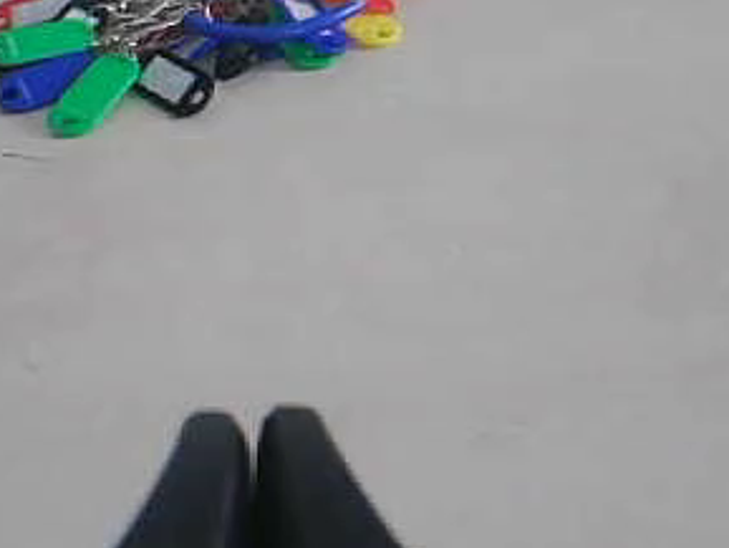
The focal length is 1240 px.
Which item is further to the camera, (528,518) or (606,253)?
(606,253)

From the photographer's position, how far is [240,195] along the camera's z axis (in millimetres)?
449

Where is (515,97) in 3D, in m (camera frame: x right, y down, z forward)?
(0.059, -0.069, 0.486)

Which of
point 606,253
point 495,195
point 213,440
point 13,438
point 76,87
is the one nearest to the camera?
point 213,440

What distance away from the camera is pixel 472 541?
0.330 metres

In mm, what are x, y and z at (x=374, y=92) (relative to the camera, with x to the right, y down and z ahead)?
(4, -73, 496)

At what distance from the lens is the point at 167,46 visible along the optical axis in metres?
0.519

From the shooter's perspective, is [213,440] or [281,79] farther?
[281,79]

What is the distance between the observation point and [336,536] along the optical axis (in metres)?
0.093

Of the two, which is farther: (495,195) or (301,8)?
(301,8)

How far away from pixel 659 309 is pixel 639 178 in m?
0.067

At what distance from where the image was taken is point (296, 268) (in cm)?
41.6

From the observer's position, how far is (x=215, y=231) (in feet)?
1.423

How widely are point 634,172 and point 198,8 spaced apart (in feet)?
0.659

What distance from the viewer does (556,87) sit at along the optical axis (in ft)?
1.603

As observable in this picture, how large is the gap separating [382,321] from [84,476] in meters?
0.103

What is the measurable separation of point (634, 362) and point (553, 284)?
0.131ft

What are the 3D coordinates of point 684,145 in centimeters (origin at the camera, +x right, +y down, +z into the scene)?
(11.4, -4.6, 45.4)

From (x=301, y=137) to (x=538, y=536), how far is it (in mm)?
199

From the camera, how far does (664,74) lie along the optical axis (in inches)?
19.33

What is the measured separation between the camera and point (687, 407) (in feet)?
1.183

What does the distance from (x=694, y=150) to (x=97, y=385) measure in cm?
22.5

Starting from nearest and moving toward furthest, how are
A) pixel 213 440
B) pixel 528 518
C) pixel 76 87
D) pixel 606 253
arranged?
pixel 213 440 < pixel 528 518 < pixel 606 253 < pixel 76 87
